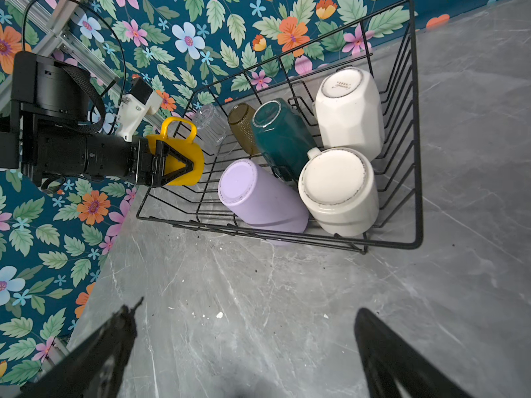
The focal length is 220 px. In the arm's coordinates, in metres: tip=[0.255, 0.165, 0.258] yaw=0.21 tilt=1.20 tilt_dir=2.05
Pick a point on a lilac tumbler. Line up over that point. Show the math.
Lilac tumbler: pixel (269, 206)
Spot straight below the gripper: (361, 351)
Offset right in the picture ≈ -0.038 m
Offset up in the picture ≈ 0.136 m
Picture right, in the arm's axes = (cos(yaw), sin(yaw)) = (cos(0.21), sin(0.21)) = (0.978, 0.208)
Picture up, in the arm's axes = (-sin(yaw), cos(yaw)) = (-0.208, 0.978)
Move = offset right * picture right + offset up * picture up = -0.038 * (0.978, 0.208) + 0.136 * (-0.208, 0.978) = (-0.065, 0.125) m
Goal = tip + move = (0.255, 0.165) + (-0.065, 0.125) = (0.190, 0.290) m
Distance to move = sqrt((-0.065)^2 + 0.125^2) = 0.141 m
Lined up before moving (within 0.02 m)? 0.141 >= 0.02, so no
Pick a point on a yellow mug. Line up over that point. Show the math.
Yellow mug: pixel (190, 150)
Spot straight below the gripper: (361, 351)
Offset right in the picture ≈ -0.169 m
Offset up in the picture ≈ 0.283 m
Picture right, in the arm's axes = (cos(yaw), sin(yaw)) = (cos(0.21), sin(0.21)) = (0.978, 0.208)
Picture up, in the arm's axes = (-sin(yaw), cos(yaw)) = (-0.208, 0.978)
Move = offset right * picture right + offset up * picture up = -0.169 * (0.978, 0.208) + 0.283 * (-0.208, 0.978) = (-0.224, 0.242) m
Goal = tip + move = (0.255, 0.165) + (-0.224, 0.242) = (0.031, 0.407) m
Distance to move = sqrt((-0.224)^2 + 0.242^2) = 0.330 m
Lined up before moving (within 0.02 m)? 0.330 >= 0.02, so no
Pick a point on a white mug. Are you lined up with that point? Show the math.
White mug: pixel (347, 100)
Spot straight below the gripper: (361, 351)
Offset right in the picture ≈ 0.081 m (measured parallel to the ground, though from here the point appears left of the landing spot)
Offset up in the picture ≈ 0.216 m
Picture right, in the arm's axes = (cos(yaw), sin(yaw)) = (cos(0.21), sin(0.21)) = (0.978, 0.208)
Picture up, in the arm's axes = (-sin(yaw), cos(yaw)) = (-0.208, 0.978)
Move = offset right * picture right + offset up * picture up = 0.081 * (0.978, 0.208) + 0.216 * (-0.208, 0.978) = (0.034, 0.228) m
Goal = tip + move = (0.255, 0.165) + (0.034, 0.228) = (0.289, 0.393) m
Distance to move = sqrt(0.034^2 + 0.228^2) = 0.231 m
Lined up (within 0.02 m)? 0.231 >= 0.02, so no
